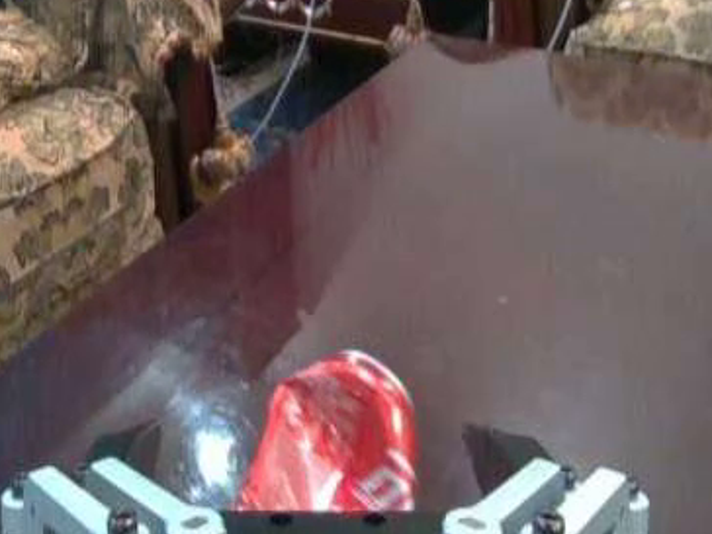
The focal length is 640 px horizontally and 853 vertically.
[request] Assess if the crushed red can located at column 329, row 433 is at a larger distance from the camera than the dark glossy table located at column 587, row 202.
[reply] nope
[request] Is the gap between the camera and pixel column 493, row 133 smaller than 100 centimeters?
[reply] yep
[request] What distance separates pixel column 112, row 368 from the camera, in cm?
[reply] 39.4 centimeters
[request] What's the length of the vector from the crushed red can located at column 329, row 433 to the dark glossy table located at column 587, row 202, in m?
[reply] 0.351 meters
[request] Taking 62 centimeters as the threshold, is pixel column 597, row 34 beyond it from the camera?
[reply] yep
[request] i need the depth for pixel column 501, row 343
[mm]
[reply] 419 millimeters
